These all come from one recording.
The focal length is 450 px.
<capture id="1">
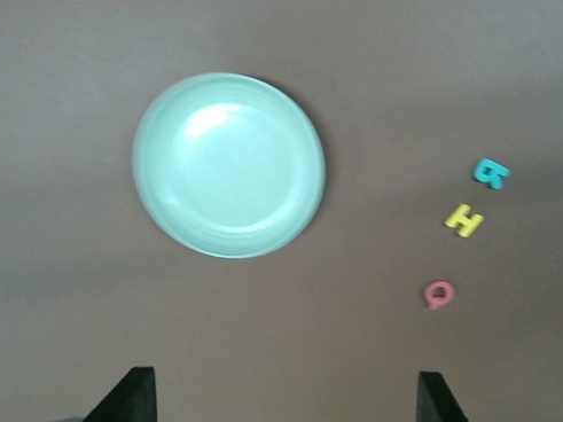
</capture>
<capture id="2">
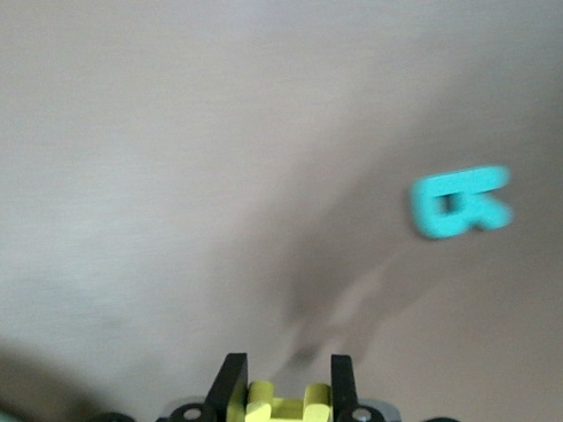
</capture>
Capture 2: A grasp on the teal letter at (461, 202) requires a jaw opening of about 3.2 centimeters.
